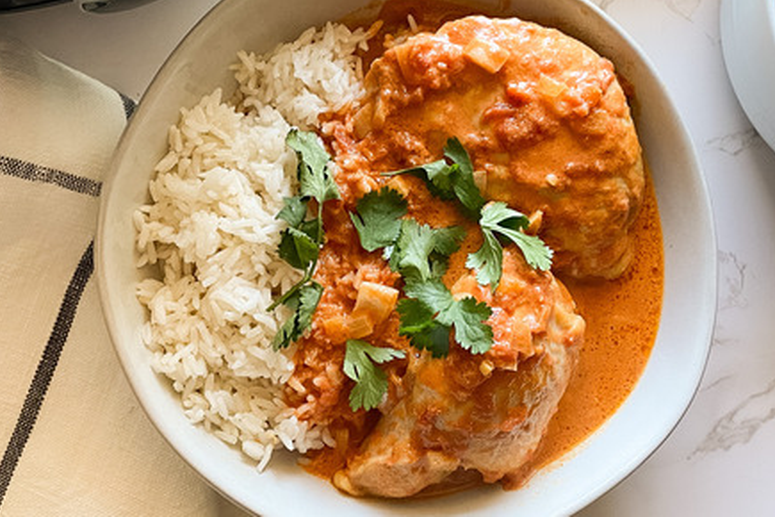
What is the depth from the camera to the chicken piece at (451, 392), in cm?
43.8
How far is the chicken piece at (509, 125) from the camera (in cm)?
45.4
